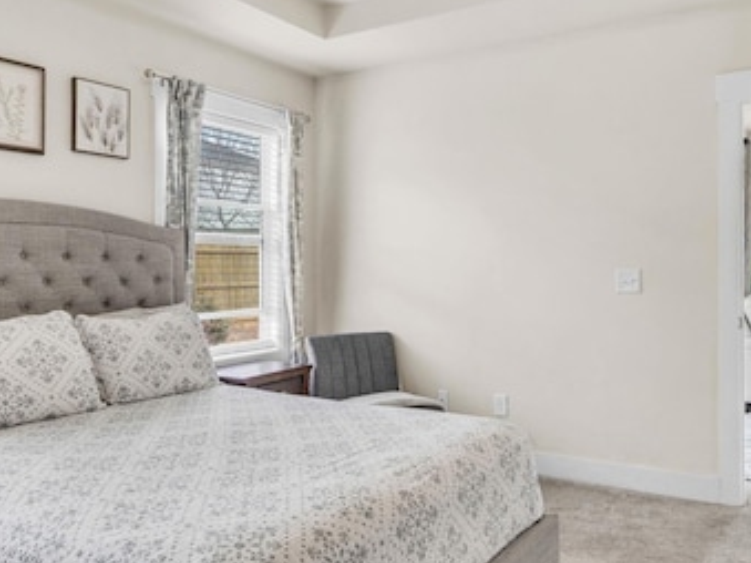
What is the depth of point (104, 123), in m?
3.24
